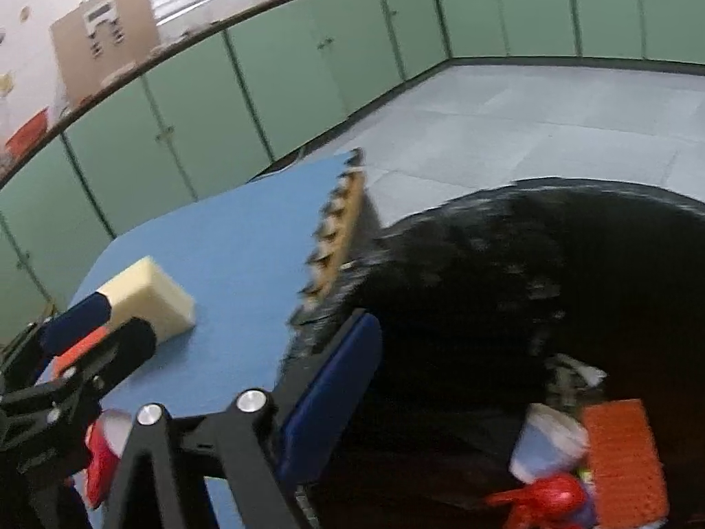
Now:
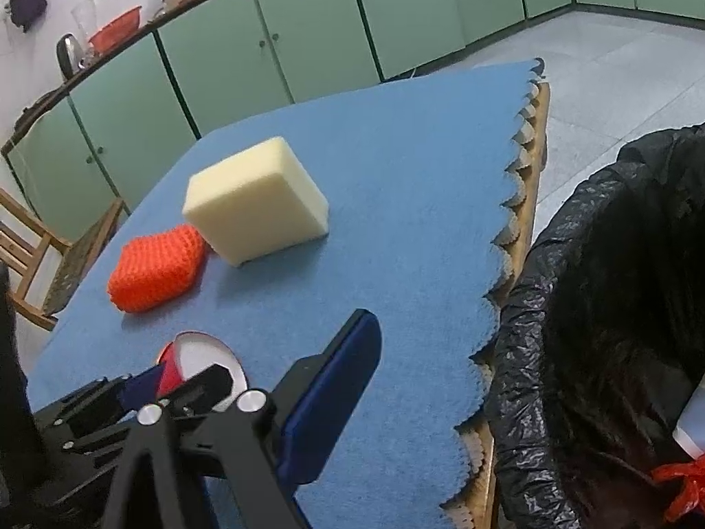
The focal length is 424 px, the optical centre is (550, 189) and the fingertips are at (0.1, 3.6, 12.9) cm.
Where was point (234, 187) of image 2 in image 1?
[122, 298]
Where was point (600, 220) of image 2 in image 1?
[350, 300]
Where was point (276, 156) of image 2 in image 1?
[147, 273]
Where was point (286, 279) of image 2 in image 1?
[171, 362]
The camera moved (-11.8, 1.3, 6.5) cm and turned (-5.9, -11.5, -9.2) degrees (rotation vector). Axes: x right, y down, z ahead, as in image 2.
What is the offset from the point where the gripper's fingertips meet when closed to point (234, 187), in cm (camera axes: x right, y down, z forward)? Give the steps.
Match in image 1: (122, 298)
Lens distortion: too large to triangulate
Depth by eye ≈ 21.4 cm
Right of the camera ≈ -20.1 cm
Down from the camera ≈ -0.1 cm
Offset = (right, down, depth) − fingertips = (-20.1, -0.1, 21.4) − (0.1, 3.6, 12.9) = (-20.2, -3.7, 8.5) cm
Between the fingers? no
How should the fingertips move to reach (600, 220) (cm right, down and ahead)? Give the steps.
Match in image 1: (350, 300)
Lens distortion: too large to triangulate
Depth by eye ≈ 22.7 cm
Right of the camera = (x − centre x) × depth / focal length = (600 − 550) × 22.7 / 424 = 2.7 cm
Down from the camera = (y − centre y) × depth / focal length = (220 − 189) × 22.7 / 424 = 1.7 cm
Offset = (right, down, depth) − fingertips = (2.7, 1.7, 22.7) − (0.1, 3.6, 12.9) = (2.6, -1.9, 9.8) cm
Between the fingers? no
